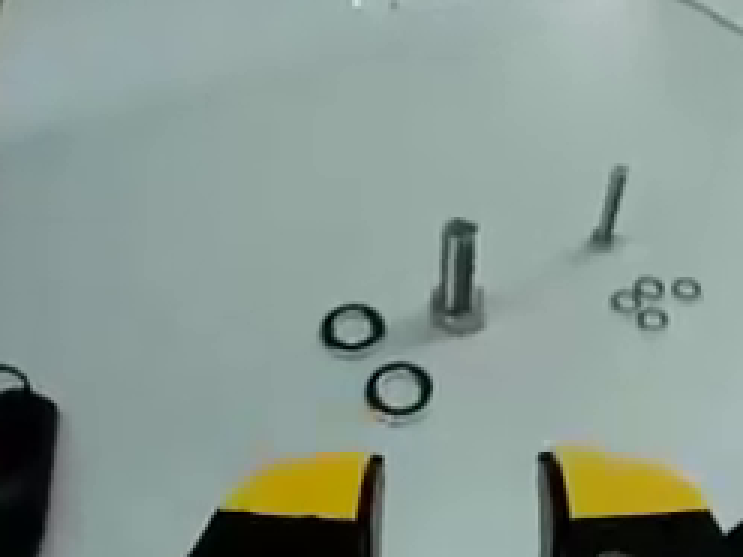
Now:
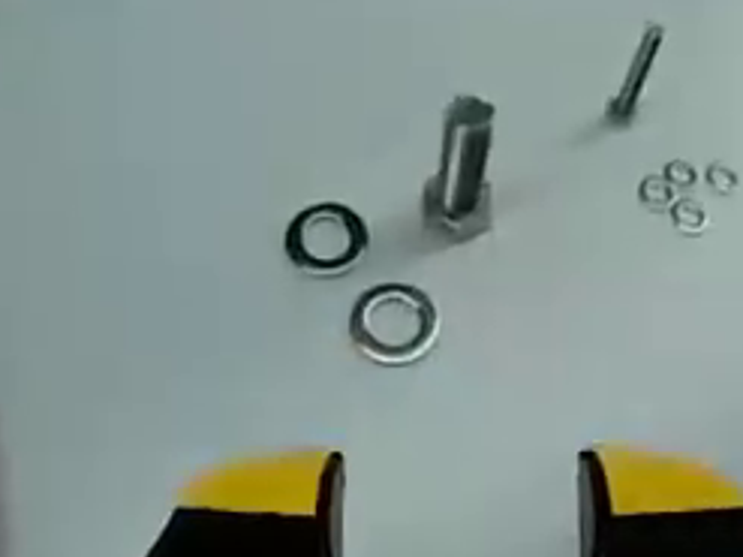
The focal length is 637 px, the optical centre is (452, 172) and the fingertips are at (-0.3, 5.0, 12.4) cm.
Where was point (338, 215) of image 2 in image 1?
[362, 313]
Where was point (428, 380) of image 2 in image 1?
[426, 437]
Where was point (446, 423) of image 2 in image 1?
[436, 468]
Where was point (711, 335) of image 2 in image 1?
[667, 413]
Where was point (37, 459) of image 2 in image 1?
[104, 472]
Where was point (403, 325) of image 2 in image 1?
[408, 394]
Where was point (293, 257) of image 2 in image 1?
[325, 342]
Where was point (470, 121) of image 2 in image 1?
[459, 235]
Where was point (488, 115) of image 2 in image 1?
[473, 231]
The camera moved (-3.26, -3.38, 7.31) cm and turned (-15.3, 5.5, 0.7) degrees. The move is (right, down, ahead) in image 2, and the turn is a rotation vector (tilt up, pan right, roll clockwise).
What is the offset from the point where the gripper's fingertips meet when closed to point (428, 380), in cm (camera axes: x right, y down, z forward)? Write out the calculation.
In image 1: (426, 437)
Lens distortion: too large to triangulate
Depth by eye ~ 24.3 cm
Right of the camera ~ -0.9 cm
Down from the camera ~ 8.3 cm
From the fingertips = (right, down, depth) - fingertips = (-0.9, 8.3, 24.3) - (-0.3, 5.0, 12.4) = (-0.6, 3.3, 11.9) cm
Between the fingers? no
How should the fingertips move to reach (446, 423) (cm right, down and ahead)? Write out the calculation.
In image 1: (436, 468)
Lens distortion: too large to triangulate
Depth by eye ~ 23.3 cm
Right of the camera ~ -0.2 cm
Down from the camera ~ 9.7 cm
From the fingertips = (right, down, depth) - fingertips = (-0.2, 9.7, 23.3) - (-0.3, 5.0, 12.4) = (0.1, 4.7, 10.9) cm
Between the fingers? no
